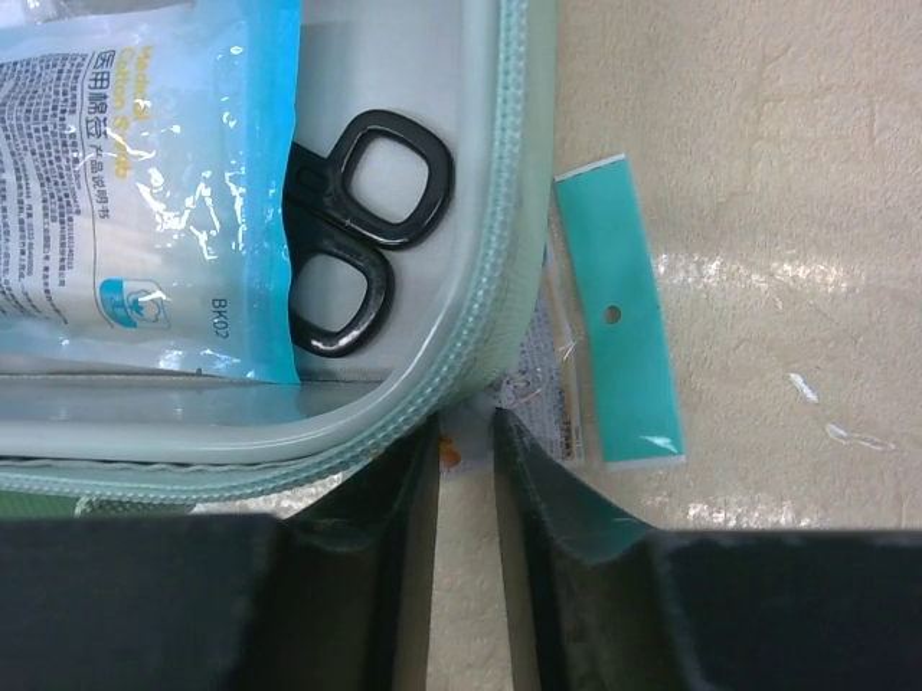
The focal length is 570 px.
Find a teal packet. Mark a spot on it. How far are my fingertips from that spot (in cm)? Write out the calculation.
Where the fingertips would meet: at (467, 422), depth ~ 14.9 cm
Teal packet: at (600, 212), depth ~ 15.2 cm
Ahead = object depth - fingertip depth = 15.2 - 14.9 = 0.3 cm
Right of the fingertips ~ 3.6 cm
Down from the fingertips ~ -5.6 cm
Straight-line distance = sqrt(ahead**2 + right**2 + down**2) = sqrt(0.3**2 + 3.6**2 + (-5.6)**2) = 6.7 cm
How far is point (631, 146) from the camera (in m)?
0.150
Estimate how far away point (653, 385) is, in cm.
15.3
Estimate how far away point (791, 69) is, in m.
0.143
